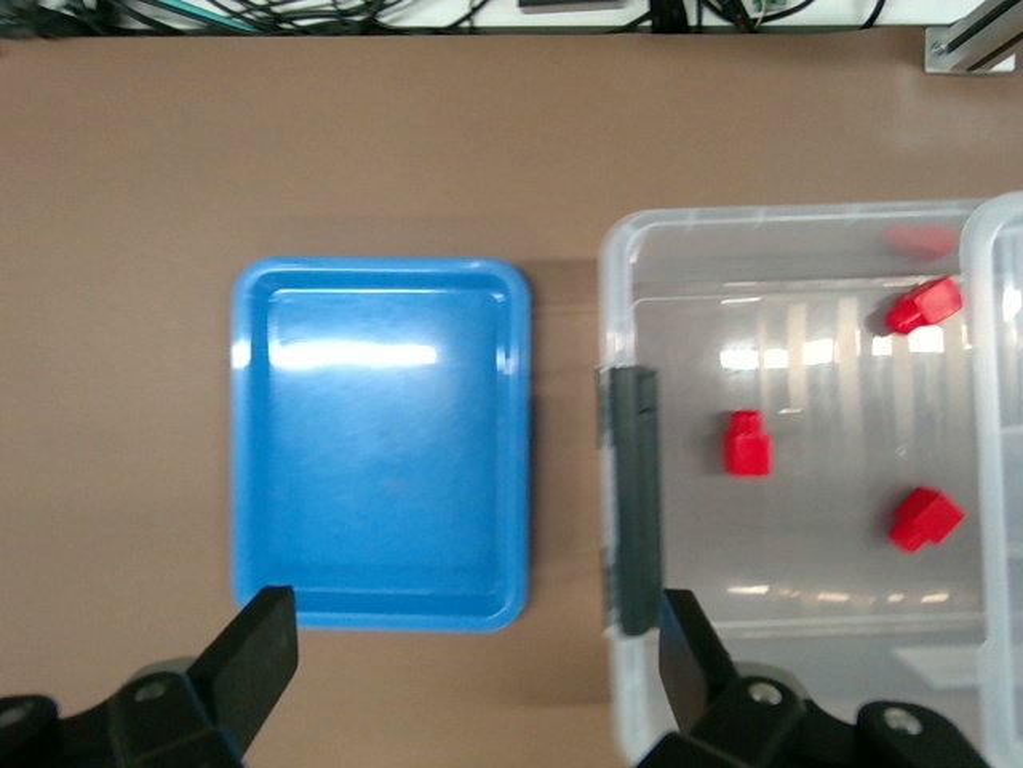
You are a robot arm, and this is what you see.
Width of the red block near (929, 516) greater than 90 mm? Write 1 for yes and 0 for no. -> 0
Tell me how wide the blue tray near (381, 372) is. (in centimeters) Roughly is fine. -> Around 26 cm, I'd say.
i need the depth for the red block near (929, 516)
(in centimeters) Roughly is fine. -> I'd say 53 cm.
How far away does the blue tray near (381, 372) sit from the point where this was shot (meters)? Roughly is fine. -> Somewhere near 0.58 m.
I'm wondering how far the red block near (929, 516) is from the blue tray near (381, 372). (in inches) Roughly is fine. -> I get 20 in.
